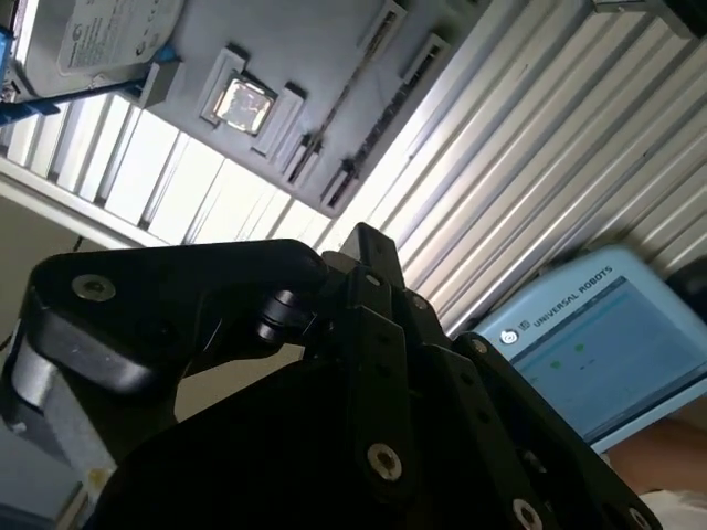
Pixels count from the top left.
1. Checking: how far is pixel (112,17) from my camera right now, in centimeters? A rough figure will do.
Approximately 22 centimeters.
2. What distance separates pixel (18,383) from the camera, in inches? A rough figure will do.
Approximately 3 inches.
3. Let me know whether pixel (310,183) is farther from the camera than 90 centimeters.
No.
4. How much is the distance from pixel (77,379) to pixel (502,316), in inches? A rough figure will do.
Approximately 15 inches.
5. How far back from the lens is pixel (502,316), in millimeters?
Approximately 391 millimeters.
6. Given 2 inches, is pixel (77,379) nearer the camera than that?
No.
